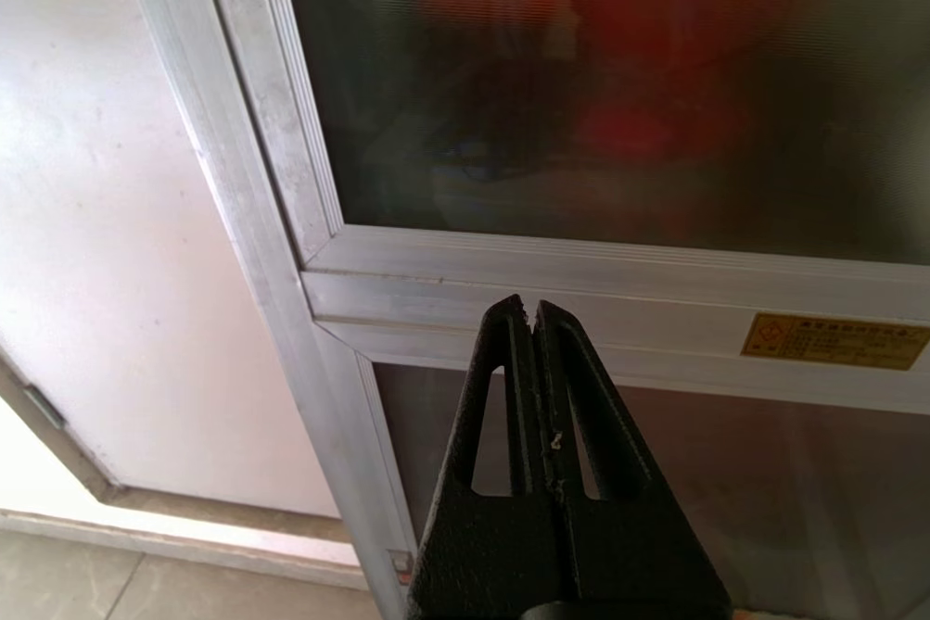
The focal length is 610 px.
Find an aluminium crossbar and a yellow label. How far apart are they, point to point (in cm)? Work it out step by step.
Aluminium crossbar: pixel (672, 297), depth: about 33.0 cm
Yellow label: pixel (839, 340), depth: about 32.9 cm
Difference in the image plane: about 9.5 cm
Depth difference = 33.0 - 32.9 = 0.1 cm
Distance = sqrt(difference in the image plane^2 + depth difference^2) = sqrt(9.5^2 + 0.1^2) = 9.5 cm
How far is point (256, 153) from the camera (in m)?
0.310
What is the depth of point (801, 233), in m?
0.305
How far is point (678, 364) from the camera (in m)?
0.361
